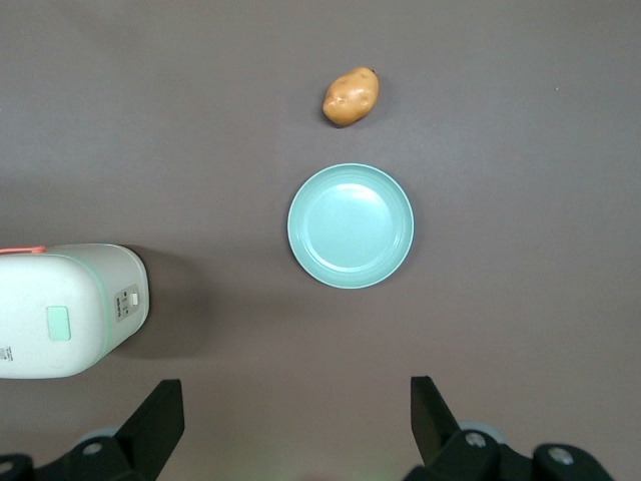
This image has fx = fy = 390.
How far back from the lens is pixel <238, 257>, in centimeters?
Around 64 cm.
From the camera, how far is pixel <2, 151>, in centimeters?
Around 63 cm.
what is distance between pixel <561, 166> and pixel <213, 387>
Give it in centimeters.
Around 69 cm.
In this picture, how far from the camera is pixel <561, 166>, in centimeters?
Around 61 cm.
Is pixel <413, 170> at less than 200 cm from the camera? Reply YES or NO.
YES.
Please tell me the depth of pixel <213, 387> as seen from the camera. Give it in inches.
Around 26 in.
